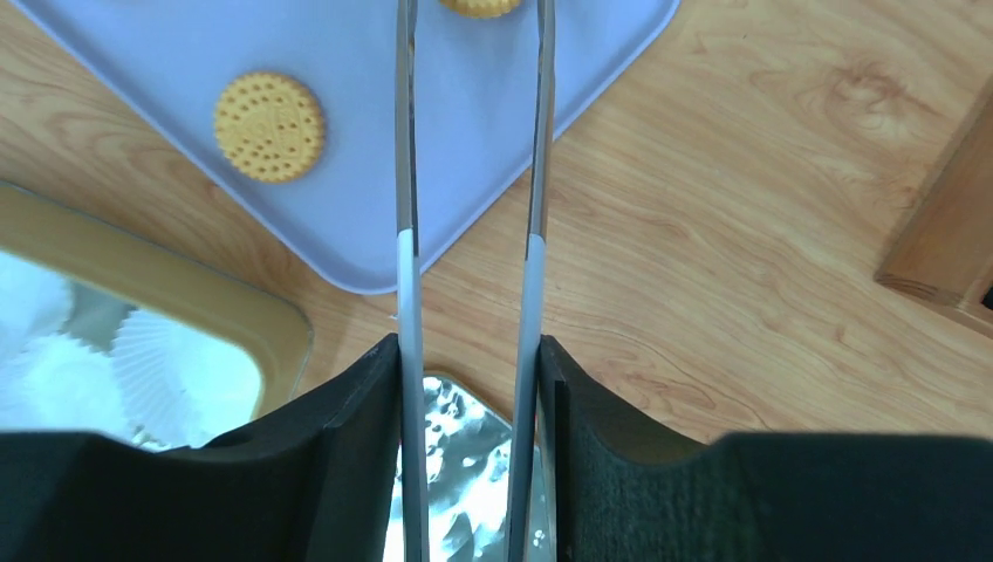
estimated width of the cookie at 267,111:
4.9 cm
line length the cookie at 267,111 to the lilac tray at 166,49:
5.4 cm
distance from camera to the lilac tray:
22.5 cm
